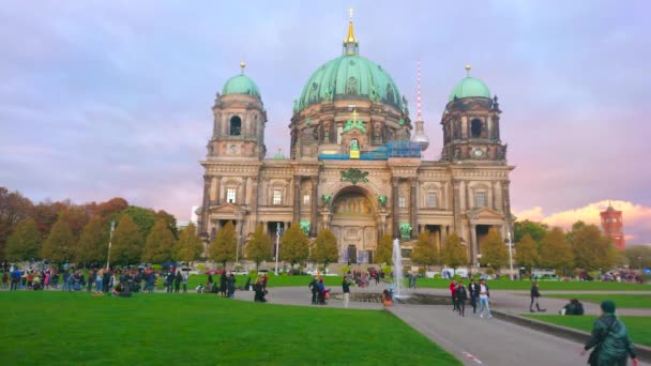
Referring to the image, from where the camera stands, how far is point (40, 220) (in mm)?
78938

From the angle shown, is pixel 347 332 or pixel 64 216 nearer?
pixel 347 332

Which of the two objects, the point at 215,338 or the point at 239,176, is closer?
the point at 215,338

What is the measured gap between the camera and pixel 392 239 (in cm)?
6656

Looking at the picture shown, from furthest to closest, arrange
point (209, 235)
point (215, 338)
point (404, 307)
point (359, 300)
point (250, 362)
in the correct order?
point (209, 235), point (359, 300), point (404, 307), point (215, 338), point (250, 362)

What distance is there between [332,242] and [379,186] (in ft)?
51.1

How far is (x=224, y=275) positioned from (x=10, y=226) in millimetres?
59291

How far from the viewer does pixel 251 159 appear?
71.9 m

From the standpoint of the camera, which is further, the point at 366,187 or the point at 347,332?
the point at 366,187

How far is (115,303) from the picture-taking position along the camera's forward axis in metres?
19.9

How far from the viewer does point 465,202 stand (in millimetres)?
71812

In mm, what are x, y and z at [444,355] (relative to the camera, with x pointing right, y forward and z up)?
(2745, 10188, -3976)

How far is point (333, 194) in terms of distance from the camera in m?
72.1

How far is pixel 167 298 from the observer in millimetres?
24000

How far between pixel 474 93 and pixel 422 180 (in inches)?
696

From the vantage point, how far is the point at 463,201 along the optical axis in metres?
71.9

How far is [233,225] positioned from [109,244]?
17.7 metres

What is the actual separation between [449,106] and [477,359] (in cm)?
7348

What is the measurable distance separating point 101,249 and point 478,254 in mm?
58513

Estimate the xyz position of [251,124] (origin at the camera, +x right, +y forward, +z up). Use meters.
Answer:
(-12.30, 73.25, 9.65)

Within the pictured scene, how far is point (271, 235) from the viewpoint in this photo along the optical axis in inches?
2913

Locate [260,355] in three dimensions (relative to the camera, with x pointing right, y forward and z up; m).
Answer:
(-1.39, 9.51, -3.71)

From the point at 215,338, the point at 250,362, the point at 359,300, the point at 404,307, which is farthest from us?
the point at 359,300
